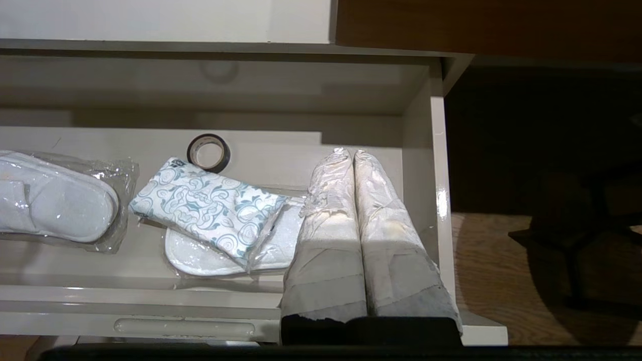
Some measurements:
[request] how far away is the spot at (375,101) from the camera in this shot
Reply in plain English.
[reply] Close to 48.7 cm.
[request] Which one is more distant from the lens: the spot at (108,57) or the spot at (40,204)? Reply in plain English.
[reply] That would be the spot at (40,204).
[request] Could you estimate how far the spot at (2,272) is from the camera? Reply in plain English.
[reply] 48.8 cm from the camera.
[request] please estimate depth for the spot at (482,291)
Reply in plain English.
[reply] Looks like 89.6 cm.
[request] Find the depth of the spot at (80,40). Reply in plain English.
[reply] Estimated at 34.2 cm.
